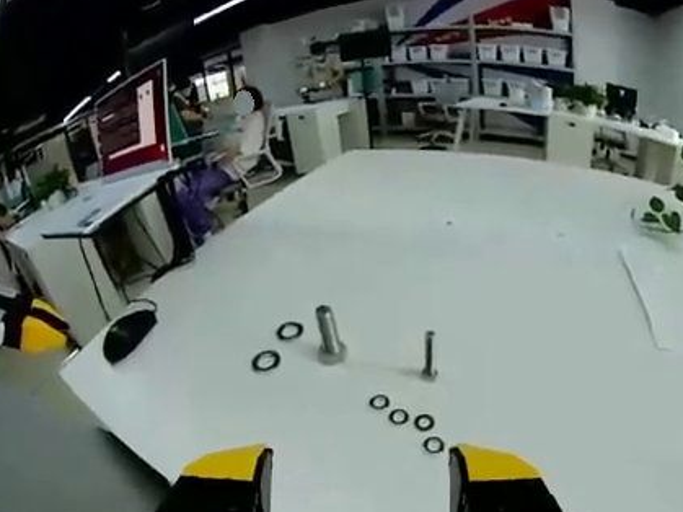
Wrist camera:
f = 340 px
the black mouse @ [129, 333] distance to camera ... 447 mm
the white table @ [504, 219] distance to camera ... 621 mm
the thick stud @ [330, 331] distance to camera ... 355 mm
the thin stud @ [429, 353] distance to camera ... 312 mm
point [256, 302] distance to camera ... 495 mm
point [106, 77] distance to camera ... 3690 mm
far object point [333, 131] vs point [310, 439] ... point [333, 131]
front-most of point [600, 434], point [559, 95] ... point [600, 434]
